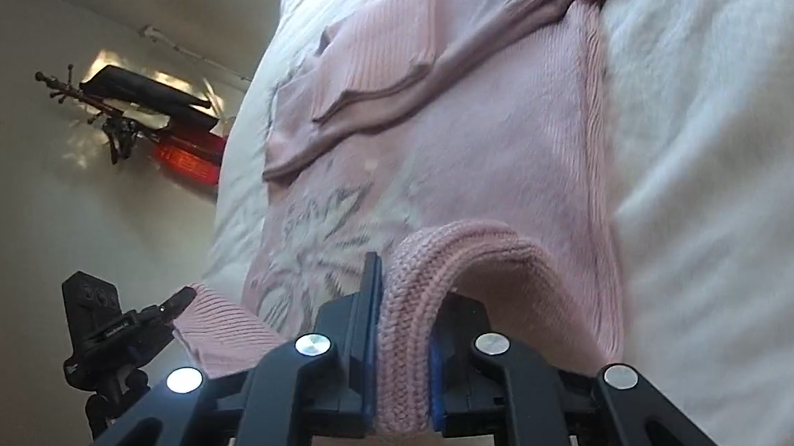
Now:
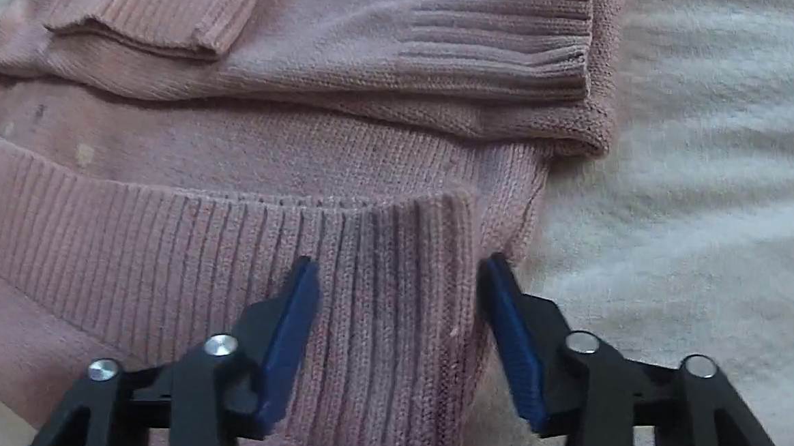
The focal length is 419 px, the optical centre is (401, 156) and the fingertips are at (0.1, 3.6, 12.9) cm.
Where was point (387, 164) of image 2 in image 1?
[529, 52]
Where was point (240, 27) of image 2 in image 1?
[434, 48]
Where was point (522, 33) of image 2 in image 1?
out of view
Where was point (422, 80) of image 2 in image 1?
[520, 5]
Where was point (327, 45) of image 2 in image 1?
[477, 24]
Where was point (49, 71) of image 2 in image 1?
[327, 141]
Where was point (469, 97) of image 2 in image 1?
out of view
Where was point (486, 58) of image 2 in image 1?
out of view
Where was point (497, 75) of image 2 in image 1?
out of view
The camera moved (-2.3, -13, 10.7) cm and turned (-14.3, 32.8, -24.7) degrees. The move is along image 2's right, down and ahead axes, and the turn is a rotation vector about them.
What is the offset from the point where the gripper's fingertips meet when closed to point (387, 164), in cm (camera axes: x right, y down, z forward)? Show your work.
Same point in image 1: (529, 52)
Lens distortion: small
With the camera's turn undone = (529, 52) rotated by (14.3, -32.8, 24.7) degrees = (347, -46)
Shift in y = -46 − 164 = -210 px
Pixels from centre = -46 − 156 = -202 px
Depth = (focal length × move down − pixels from centre × move ahead) ÷ shift = (419 × (-13) − (-202) × 10.7) ÷ (-210) = (-5447 − (-2161.4)) ÷ (-210) = -3285.6 ÷ (-210) = 15.6 cm
Right of the camera = (x − centre x) × depth ÷ focal length = (387 − 401) × 15.6 ÷ 419 = -0.5 cm
Down from the camera = (y − centre y) × depth ÷ focal length = (164 − 156) × 15.6 ÷ 419 = 0.3 cm
From the fingertips = (right, down, depth) − fingertips = (-0.5, 0.3, 15.6) − (0.1, 3.6, 12.9) = (-0.6, -3.3, 2.7) cm
Between the fingers? no
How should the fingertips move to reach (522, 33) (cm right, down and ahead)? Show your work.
Same point in image 1: out of view, so can't triangulate
Depth ≈ 14.6 cm
Right of the camera ≈ 4.5 cm
Down from the camera ≈ -4.6 cm
From the fingertips = (right, down, depth) − fingertips = (4.5, -4.6, 14.6) − (0.1, 3.6, 12.9) = (4.4, -8.2, 1.7) cm
Between the fingers? no
